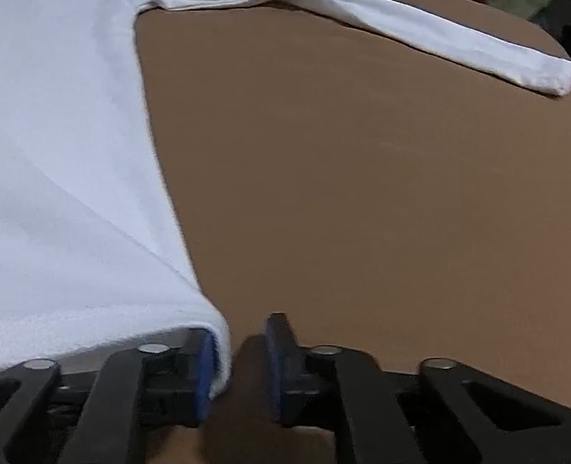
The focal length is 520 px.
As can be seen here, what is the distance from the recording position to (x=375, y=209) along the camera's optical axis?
23.2cm

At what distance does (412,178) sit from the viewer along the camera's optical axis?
0.833ft

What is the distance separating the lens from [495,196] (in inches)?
9.87

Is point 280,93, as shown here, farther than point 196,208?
Yes

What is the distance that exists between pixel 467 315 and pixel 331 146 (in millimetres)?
117

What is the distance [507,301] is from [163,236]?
137mm

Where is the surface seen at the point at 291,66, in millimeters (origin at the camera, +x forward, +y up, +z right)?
(342, 110, 5)

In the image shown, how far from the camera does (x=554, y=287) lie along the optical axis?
0.677ft

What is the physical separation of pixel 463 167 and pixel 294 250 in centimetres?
11.6

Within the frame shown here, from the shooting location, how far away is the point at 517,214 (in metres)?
0.243

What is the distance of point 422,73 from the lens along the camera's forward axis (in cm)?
35.5

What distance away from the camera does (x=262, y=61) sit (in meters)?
0.345

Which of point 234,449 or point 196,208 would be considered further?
point 196,208

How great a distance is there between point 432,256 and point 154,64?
22.4 cm

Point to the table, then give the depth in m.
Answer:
(427, 215), 0.233 m

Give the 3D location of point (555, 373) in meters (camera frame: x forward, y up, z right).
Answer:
(0.173, -0.053, 0.100)

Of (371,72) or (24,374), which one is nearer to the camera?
(24,374)

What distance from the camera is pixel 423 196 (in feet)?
0.800
